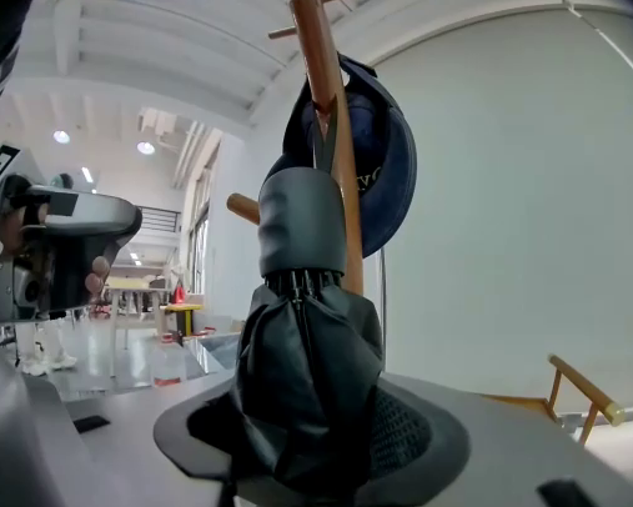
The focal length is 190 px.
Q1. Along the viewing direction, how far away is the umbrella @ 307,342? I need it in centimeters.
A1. The depth of the umbrella @ 307,342 is 7.1 centimeters.

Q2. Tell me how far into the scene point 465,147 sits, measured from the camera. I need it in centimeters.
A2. Seen from the camera, point 465,147 lies at a depth of 71.7 centimeters.

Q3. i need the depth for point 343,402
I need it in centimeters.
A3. From the lens, point 343,402 is about 6.5 centimeters away.

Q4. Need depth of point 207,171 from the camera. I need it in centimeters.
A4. Point 207,171 lies at roughly 487.1 centimeters from the camera.

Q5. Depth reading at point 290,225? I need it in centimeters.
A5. Looking through the camera, point 290,225 is about 9.3 centimeters away.

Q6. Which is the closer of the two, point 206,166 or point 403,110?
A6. The nearer to the camera, of point 206,166 and point 403,110, is point 403,110.

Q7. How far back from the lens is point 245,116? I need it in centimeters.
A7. Seen from the camera, point 245,116 lies at a depth of 181.2 centimeters.

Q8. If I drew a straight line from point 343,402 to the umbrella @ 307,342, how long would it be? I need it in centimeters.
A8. As the crow flies, point 343,402 to the umbrella @ 307,342 is 3.2 centimeters.

